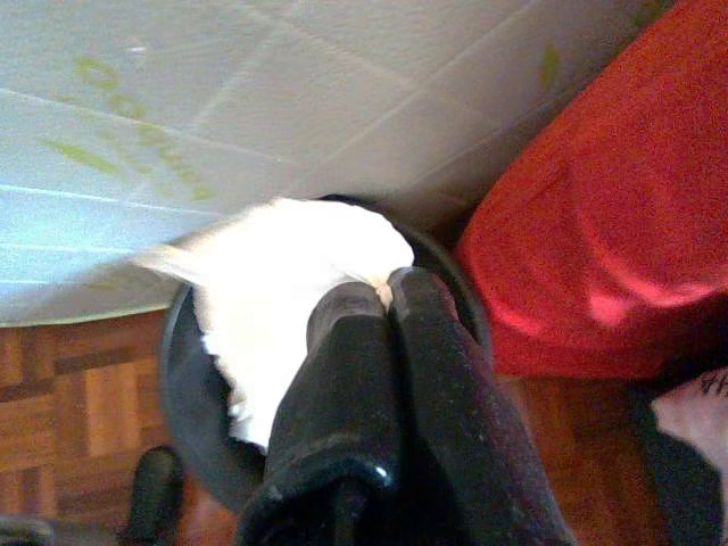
Please estimate how far the surface at <360, 65> lies from the surface at <437, 339>.
[A] 5.5 inches [B] 1.9 inches [C] 3.2 inches [D] 9.4 inches

[D]

need distance the surface at <458, 59> to the surface at <399, 90>
[A] 2.4 inches [B] 1.6 inches [C] 0.7 inches [D] 1.1 inches

[B]

If I'm looking through this camera, how far away is the surface at <437, 339>?
[A] 1.2 inches [B] 1.8 inches [C] 2.7 inches

[C]

The surface at <506, 54> is how far from the camera?
[A] 11.1 inches [B] 23.9 inches

[A]

How distant is the surface at <155, 149> from the surface at <638, 255>?
[A] 12.3 inches [B] 25.3 inches

[A]

How far is the surface at <458, 59> from where the picture was taken?
[A] 19.3 inches [B] 11.0 inches [C] 6.3 inches

[B]

What's the range from the camera to the surface at <360, 65>?
[A] 3.3 inches [B] 10.5 inches [C] 5.9 inches

[B]

More than 29 inches between the camera and the surface at <155, 149>?
[A] No [B] Yes

[A]

